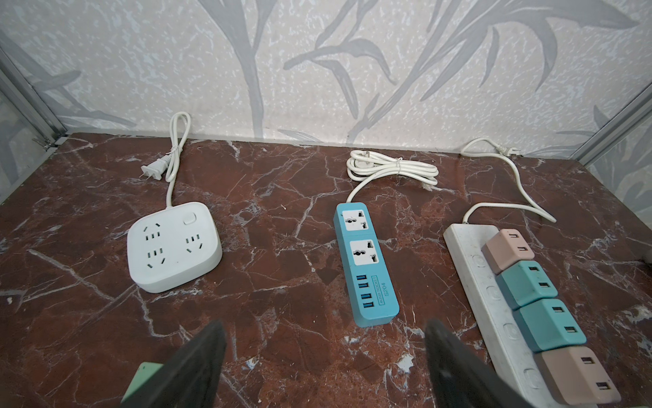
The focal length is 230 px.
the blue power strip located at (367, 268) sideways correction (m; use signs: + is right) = 0.059
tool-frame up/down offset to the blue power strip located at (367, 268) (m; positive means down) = 0.117
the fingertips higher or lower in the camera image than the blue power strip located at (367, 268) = lower
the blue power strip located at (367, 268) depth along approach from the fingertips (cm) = 16.8
